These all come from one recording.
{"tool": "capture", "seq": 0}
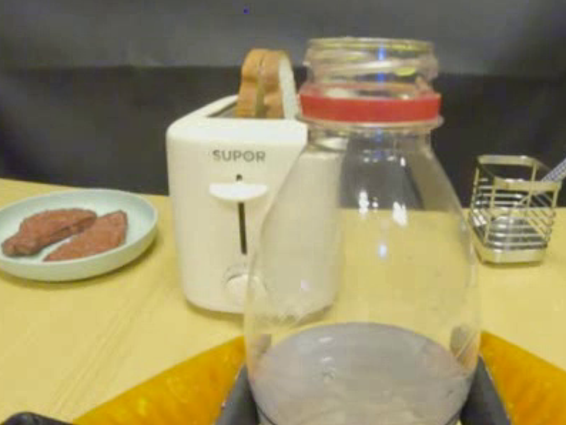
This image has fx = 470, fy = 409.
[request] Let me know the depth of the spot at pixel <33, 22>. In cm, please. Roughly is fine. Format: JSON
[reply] {"answer_cm": 62}
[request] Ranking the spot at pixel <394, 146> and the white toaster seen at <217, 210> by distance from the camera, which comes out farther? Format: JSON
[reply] {"answer": "white toaster seen at <217, 210>"}
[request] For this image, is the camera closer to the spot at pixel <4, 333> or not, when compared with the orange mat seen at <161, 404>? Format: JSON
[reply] {"answer": false}
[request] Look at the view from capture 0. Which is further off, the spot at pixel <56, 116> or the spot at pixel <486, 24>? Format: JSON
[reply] {"answer": "spot at pixel <56, 116>"}
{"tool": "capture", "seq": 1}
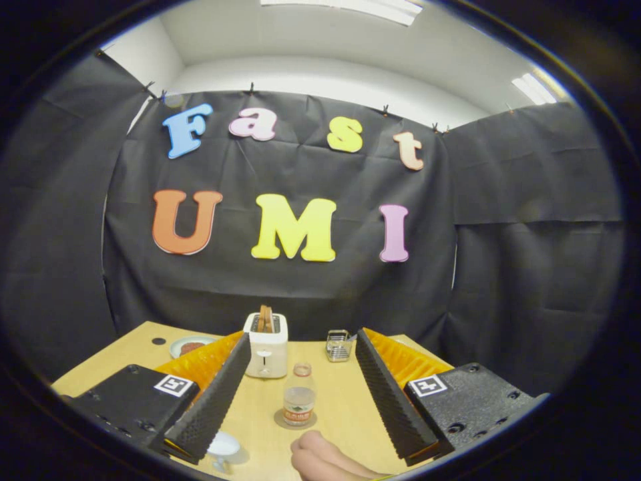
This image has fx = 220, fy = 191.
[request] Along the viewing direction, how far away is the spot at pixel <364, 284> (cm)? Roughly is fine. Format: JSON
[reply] {"answer_cm": 92}
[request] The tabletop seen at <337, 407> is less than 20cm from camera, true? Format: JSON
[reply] {"answer": false}
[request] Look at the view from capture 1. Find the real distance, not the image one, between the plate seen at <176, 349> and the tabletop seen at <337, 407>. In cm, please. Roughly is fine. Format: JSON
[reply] {"answer_cm": 51}
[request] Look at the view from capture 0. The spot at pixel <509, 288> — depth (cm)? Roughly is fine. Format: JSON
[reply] {"answer_cm": 34}
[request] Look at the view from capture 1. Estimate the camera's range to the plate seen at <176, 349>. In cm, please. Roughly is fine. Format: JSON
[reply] {"answer_cm": 48}
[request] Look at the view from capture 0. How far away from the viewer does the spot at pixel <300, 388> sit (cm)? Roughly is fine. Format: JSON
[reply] {"answer_cm": 10}
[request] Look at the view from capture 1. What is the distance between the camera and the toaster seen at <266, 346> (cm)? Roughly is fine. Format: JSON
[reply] {"answer_cm": 44}
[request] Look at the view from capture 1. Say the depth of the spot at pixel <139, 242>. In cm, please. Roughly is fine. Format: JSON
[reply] {"answer_cm": 71}
